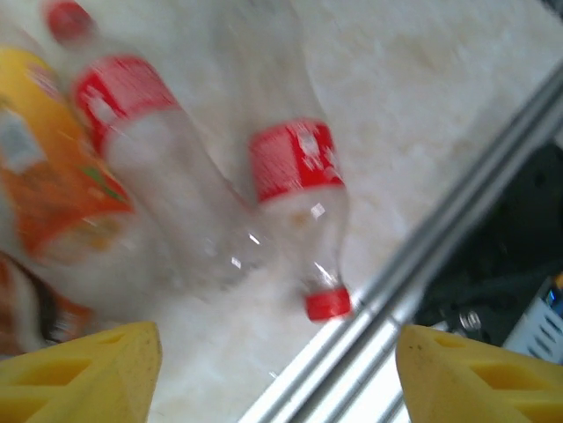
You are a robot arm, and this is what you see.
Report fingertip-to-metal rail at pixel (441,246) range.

0.234 meters.

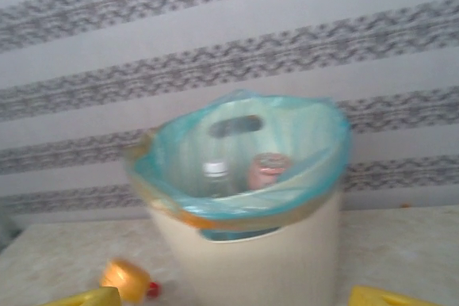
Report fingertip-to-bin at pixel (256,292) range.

0.280 meters.

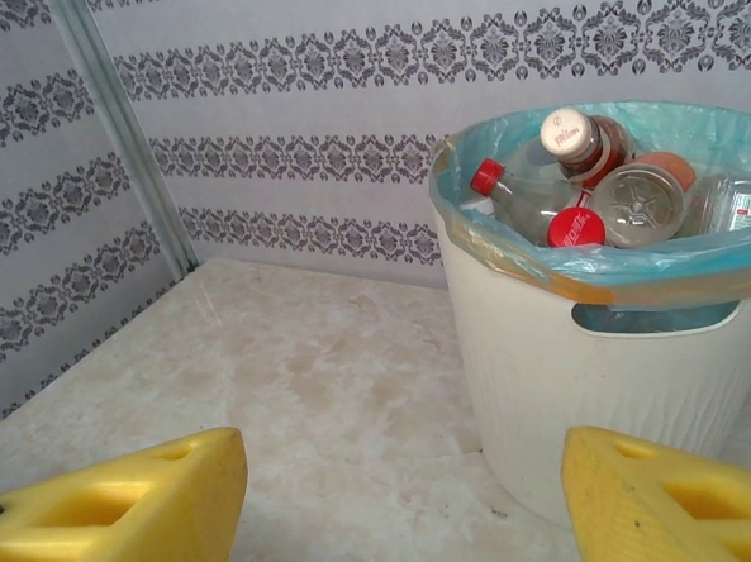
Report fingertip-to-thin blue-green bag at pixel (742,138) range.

0.412 meters.

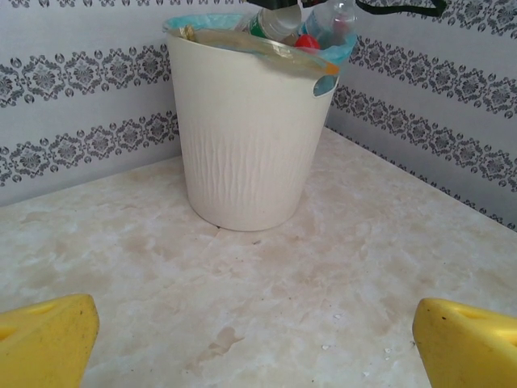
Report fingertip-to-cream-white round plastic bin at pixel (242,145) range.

0.350 meters.

